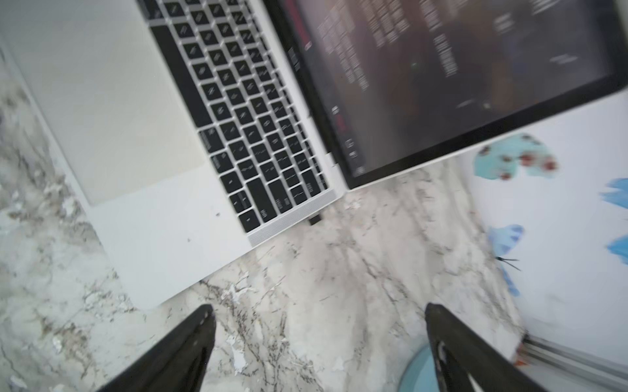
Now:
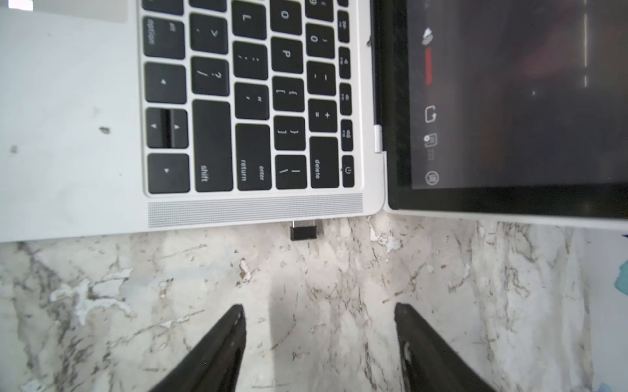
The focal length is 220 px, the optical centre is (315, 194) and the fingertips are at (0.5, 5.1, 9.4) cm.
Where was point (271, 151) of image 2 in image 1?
[286, 189]
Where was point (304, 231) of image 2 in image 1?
[314, 219]
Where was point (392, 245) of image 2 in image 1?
[357, 206]
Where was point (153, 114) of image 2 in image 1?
[232, 198]
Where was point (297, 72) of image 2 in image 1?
[282, 147]
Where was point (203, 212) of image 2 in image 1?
[269, 231]
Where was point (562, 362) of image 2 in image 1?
[464, 225]
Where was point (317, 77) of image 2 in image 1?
[292, 145]
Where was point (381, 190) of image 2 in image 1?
[342, 183]
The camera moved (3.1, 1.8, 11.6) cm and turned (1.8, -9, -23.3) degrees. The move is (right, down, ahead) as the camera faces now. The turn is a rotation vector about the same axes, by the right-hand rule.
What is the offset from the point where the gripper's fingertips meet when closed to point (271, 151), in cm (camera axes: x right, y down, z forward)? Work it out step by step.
Same point in image 1: (286, 189)
Lens distortion: small
Corrected for the turn = (286, 189) rotated by (-1.8, 9, 23.3) degrees = (323, 192)
Parallax in x = 323 - 271 = 52 px
Pixels from centre = 323 - 315 = 8 px
Depth = (focal length * move right - pixels from centre * move ahead) / parallax = (220 * 3.1 - 8 * 11.6) / 52 = (682 - 92.8) / 52 = 589.2 / 52 = 11.3 cm
Right of the camera = (x - centre x) * depth / focal length = (271 - 315) * 11.3 / 220 = -2.3 cm
Down from the camera = (y - centre y) * depth / focal length = (151 - 194) * 11.3 / 220 = -2.2 cm
Offset = (right, down, depth) - fingertips = (-2.3, -2.2, 11.3) - (0.5, 5.1, 9.4) = (-2.8, -7.3, 1.9) cm
Would the fingertips close on that exact spot? no
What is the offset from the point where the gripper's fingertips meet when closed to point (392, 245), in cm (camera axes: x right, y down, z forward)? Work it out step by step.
Same point in image 1: (357, 206)
Lens distortion: small
Corrected for the turn = (357, 206) rotated by (-1.8, 9, 23.3) degrees = (383, 237)
Parallax in x = 383 - 392 = -9 px, too small to triangulate
Estimated depth: about 14.4 cm
Right of the camera: about 5.0 cm
Down from the camera: about 3.1 cm
Offset = (right, down, depth) - fingertips = (5.0, 3.1, 14.4) - (0.5, 5.1, 9.4) = (4.5, -2.0, 5.0) cm
Would the fingertips close on that exact spot? no
